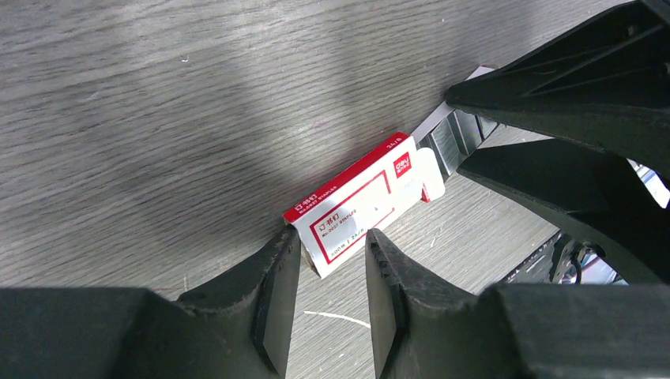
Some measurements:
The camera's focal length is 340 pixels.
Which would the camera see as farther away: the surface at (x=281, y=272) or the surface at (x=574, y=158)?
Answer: surface at (x=574, y=158)
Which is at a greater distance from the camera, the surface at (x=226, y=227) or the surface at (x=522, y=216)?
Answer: surface at (x=522, y=216)
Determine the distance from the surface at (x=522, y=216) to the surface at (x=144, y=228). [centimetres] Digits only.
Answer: 29.8
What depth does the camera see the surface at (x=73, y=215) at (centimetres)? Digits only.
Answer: 9.8
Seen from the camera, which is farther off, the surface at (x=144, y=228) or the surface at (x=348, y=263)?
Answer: surface at (x=348, y=263)
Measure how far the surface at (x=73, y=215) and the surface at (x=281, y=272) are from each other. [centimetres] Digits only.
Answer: 6.3
